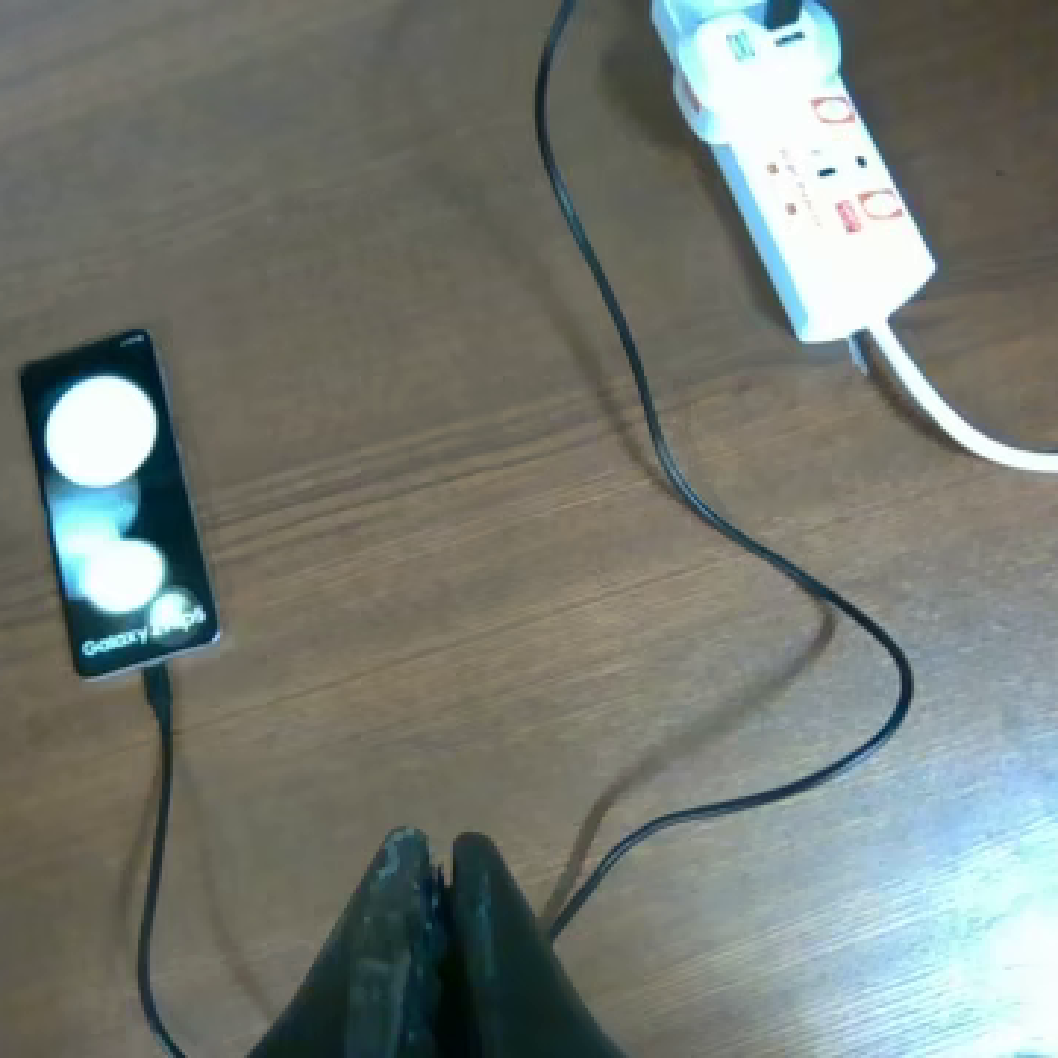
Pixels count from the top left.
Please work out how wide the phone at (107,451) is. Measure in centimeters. 6.9 cm
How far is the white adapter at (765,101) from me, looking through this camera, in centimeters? Approximately 43.4 cm.
